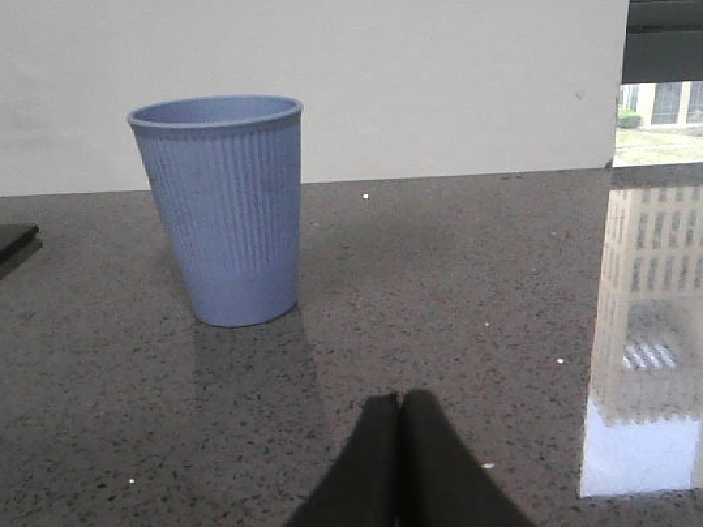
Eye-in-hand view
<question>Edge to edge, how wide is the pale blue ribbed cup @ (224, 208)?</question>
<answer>Probably around 7 cm.</answer>
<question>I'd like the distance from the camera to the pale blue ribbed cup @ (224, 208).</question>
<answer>29 cm.</answer>
